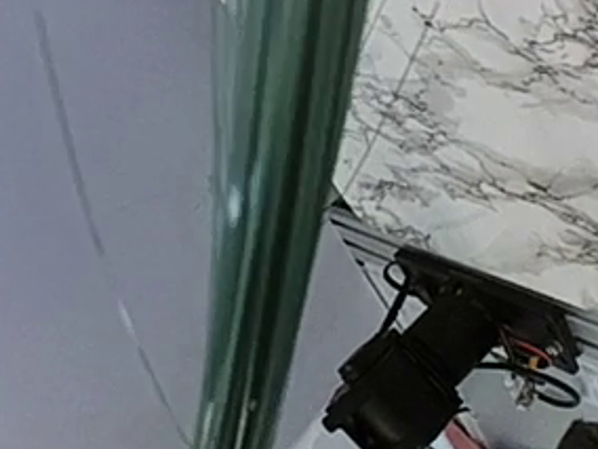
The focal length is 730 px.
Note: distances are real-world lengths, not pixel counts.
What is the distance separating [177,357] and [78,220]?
172 millimetres

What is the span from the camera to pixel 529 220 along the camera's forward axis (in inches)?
17.23

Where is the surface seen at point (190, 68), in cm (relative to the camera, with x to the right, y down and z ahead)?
(-9.8, -14.2, 64.7)

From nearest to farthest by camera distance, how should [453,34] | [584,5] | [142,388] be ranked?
[584,5] → [453,34] → [142,388]

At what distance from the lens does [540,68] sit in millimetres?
331

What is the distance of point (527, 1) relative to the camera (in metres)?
0.304

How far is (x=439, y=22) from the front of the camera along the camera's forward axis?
368mm

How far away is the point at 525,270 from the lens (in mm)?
489

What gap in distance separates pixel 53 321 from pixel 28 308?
2.7 centimetres

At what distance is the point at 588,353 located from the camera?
1.618 feet

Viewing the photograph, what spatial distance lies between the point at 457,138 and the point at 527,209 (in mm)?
61

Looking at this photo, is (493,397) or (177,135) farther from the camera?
(493,397)

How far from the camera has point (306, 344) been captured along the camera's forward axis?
2.610 feet

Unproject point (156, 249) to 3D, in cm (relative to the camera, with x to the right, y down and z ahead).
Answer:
(-13.2, 2.4, 67.1)

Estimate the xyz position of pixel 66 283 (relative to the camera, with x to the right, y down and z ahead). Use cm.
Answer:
(-21.0, 5.6, 63.7)

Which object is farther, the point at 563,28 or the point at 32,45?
the point at 32,45

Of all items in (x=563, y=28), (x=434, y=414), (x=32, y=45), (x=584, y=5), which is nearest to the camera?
(x=584, y=5)

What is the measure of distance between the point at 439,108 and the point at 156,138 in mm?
305

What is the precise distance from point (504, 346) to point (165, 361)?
0.327m

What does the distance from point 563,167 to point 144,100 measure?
1.289 ft

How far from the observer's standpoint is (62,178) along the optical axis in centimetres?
61.6

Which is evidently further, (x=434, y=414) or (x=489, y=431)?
(x=489, y=431)

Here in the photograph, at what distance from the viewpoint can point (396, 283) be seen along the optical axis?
64.5 centimetres
